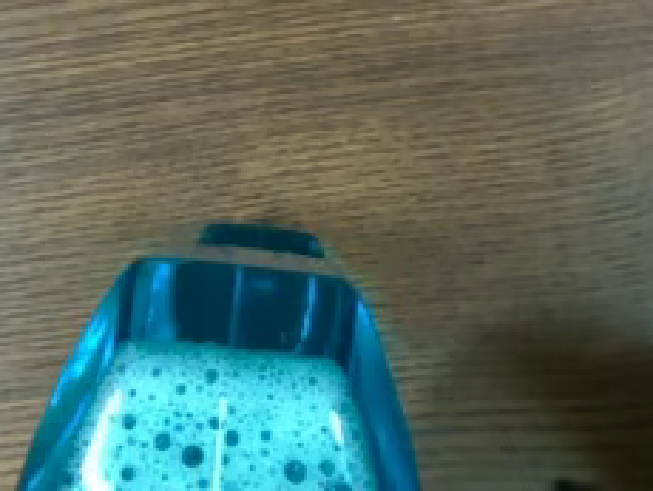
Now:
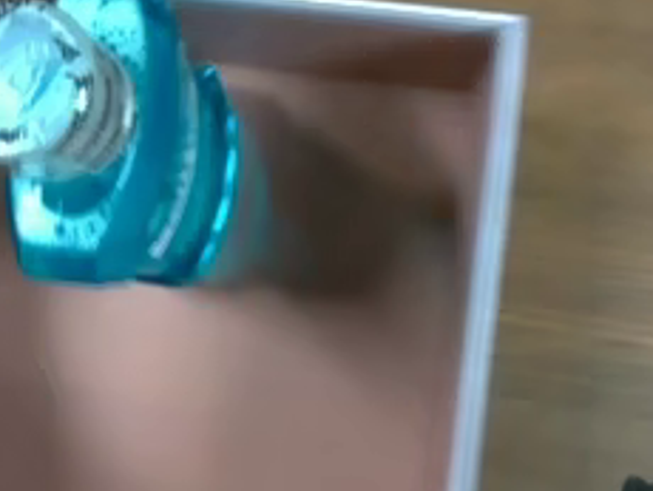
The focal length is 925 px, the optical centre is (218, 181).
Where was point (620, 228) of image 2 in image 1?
out of view
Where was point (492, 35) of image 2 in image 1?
out of view
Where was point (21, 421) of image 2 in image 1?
out of view
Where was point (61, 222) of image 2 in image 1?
out of view
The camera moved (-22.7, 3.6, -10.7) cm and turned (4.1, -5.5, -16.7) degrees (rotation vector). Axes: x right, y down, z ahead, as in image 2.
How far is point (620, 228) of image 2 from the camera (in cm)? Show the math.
Match in image 1: out of view, so can't triangulate
Estimated depth ≈ 32.1 cm
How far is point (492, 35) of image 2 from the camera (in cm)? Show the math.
Match in image 1: out of view, so can't triangulate
Estimated depth ≈ 25.0 cm
